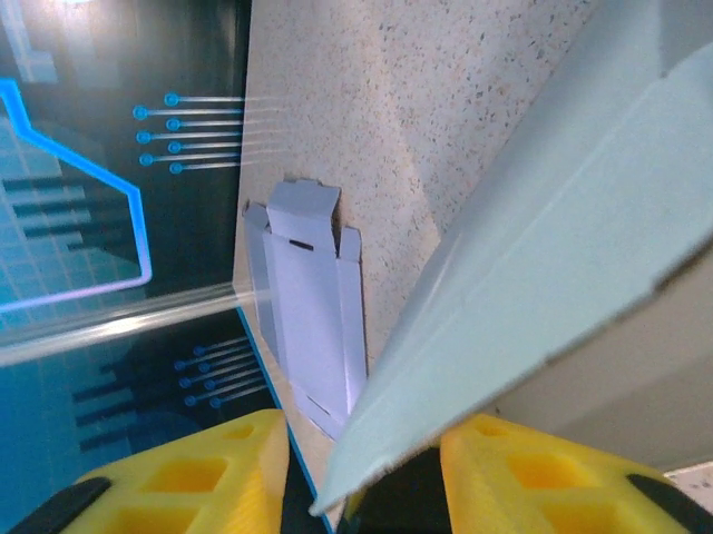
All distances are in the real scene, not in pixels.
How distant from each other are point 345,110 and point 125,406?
644 mm

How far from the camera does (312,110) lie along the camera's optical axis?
410 mm

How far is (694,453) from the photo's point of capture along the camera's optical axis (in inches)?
6.93

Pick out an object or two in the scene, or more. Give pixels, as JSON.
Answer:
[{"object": "box panel", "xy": [557, 246]}]

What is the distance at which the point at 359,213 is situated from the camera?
37.4cm

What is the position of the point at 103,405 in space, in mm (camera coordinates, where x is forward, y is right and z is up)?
(722, -426, -224)

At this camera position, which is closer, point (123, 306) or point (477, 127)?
point (477, 127)

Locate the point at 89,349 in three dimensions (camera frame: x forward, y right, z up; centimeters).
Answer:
(77.5, -48.2, -14.1)

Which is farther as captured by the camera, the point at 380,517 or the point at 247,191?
the point at 247,191

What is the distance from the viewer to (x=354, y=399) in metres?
0.442

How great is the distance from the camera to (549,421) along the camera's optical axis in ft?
0.784

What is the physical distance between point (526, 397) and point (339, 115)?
263 millimetres

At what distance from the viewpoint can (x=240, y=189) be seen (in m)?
0.677

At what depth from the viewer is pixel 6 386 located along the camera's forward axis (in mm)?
703

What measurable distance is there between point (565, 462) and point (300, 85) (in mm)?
421

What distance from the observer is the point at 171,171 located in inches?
25.33

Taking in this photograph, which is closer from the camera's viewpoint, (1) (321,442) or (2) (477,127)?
(2) (477,127)

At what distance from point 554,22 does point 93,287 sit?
2.584 feet
